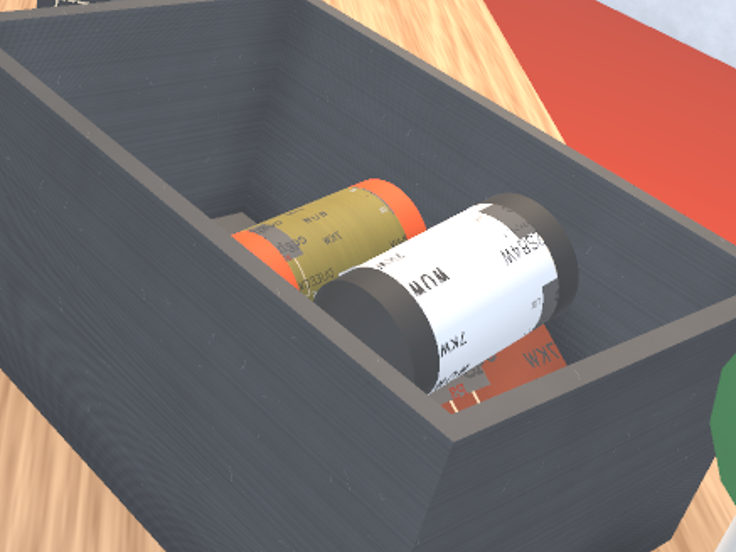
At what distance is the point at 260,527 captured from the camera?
549 mm

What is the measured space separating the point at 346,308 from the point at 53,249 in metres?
0.16

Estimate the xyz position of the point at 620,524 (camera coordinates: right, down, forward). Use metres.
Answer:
(0.124, 0.123, 0.644)

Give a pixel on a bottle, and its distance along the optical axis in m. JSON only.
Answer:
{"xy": [458, 290], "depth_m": 0.579}

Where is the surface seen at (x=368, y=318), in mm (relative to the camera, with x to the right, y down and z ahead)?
(0, 19, 558)

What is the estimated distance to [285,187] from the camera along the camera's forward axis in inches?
34.07

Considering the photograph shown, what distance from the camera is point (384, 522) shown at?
49.1cm

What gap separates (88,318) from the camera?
24.11 inches

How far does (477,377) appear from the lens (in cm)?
66.8

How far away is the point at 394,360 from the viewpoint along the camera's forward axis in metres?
0.56

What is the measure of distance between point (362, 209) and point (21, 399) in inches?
8.36

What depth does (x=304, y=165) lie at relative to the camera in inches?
33.38

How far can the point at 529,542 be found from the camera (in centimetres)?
56.8
